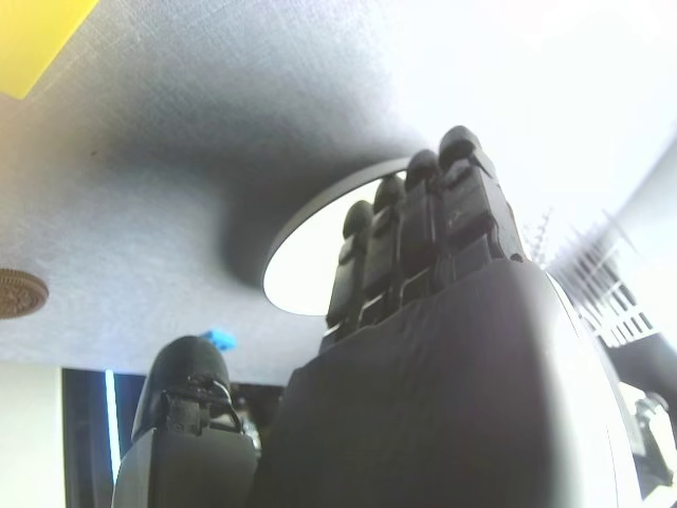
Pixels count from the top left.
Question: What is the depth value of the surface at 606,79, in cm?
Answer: Around 24.5 cm

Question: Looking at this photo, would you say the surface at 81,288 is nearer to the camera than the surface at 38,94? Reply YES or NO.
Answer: NO

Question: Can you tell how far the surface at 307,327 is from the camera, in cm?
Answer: Around 42.8 cm

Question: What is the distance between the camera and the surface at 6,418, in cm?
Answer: Around 41.8 cm

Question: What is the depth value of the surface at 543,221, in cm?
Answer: Around 43.2 cm

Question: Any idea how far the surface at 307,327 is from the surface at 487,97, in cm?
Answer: Around 31.3 cm

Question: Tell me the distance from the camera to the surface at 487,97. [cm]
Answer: Around 21.3 cm

